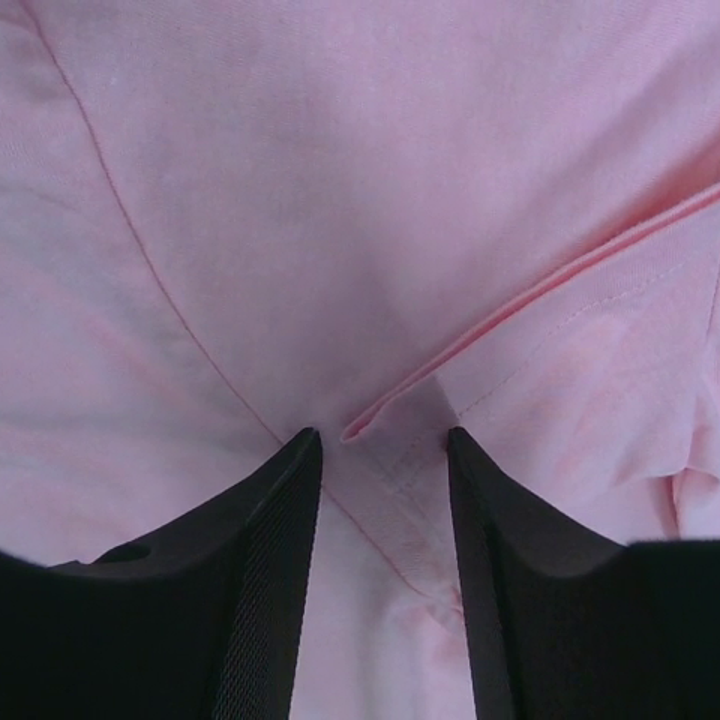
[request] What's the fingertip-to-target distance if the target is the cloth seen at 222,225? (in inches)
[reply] ~2.5 in
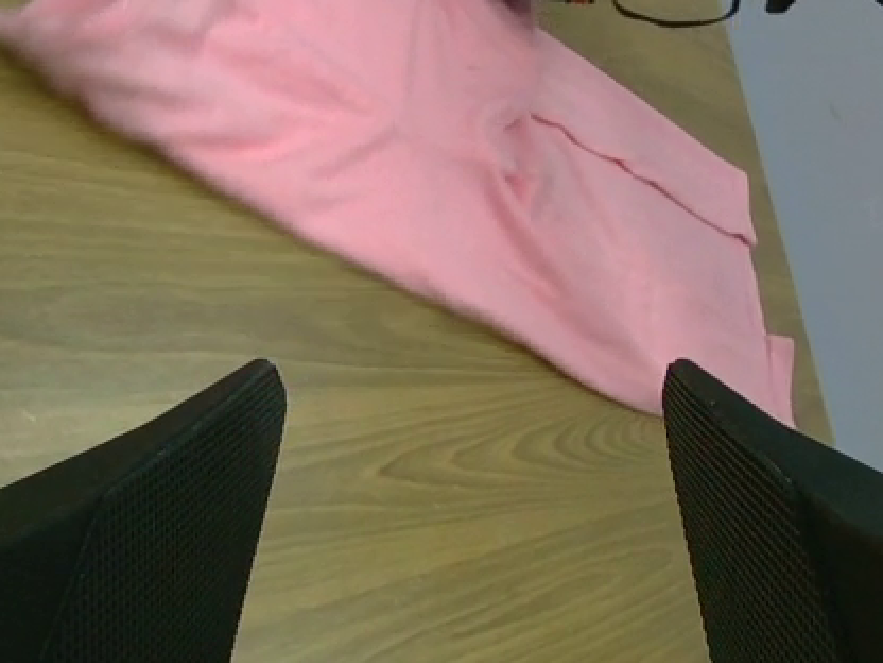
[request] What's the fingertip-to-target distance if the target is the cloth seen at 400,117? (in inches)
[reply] ~11.3 in
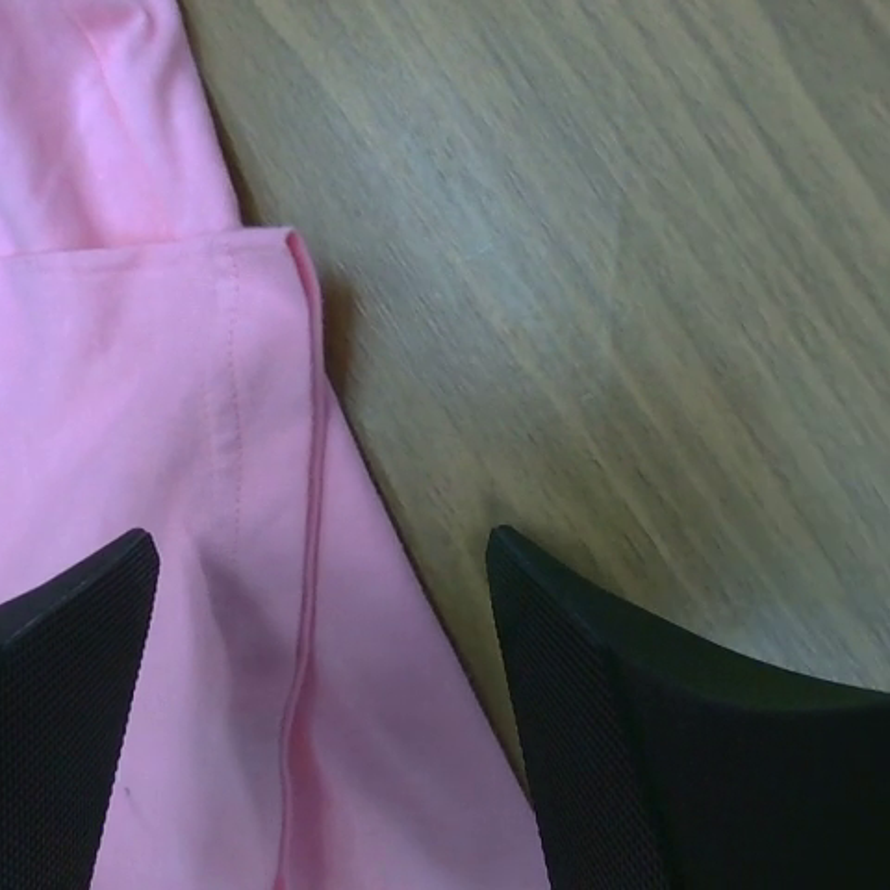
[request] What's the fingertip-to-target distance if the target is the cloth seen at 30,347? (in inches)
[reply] ~3.4 in
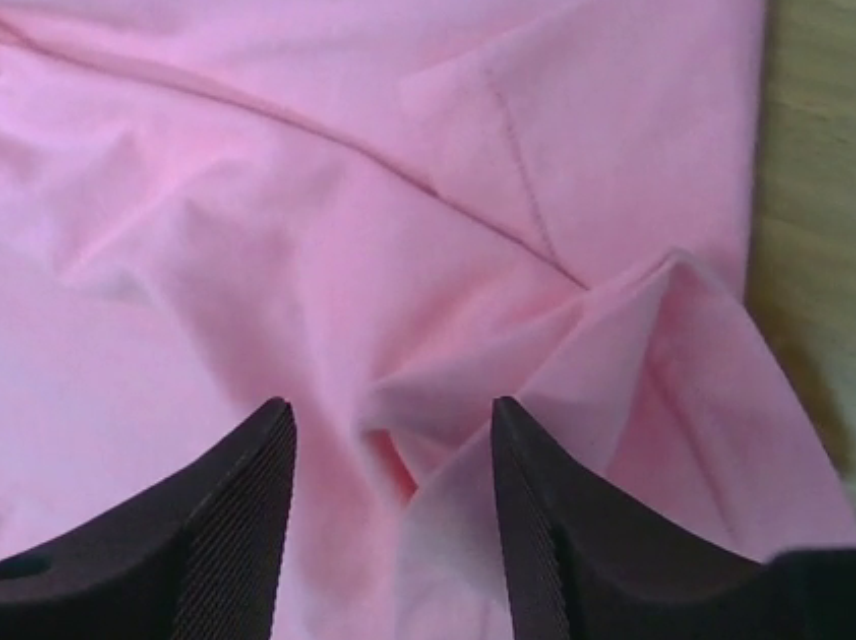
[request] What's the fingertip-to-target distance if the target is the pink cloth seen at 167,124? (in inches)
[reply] ~4.4 in
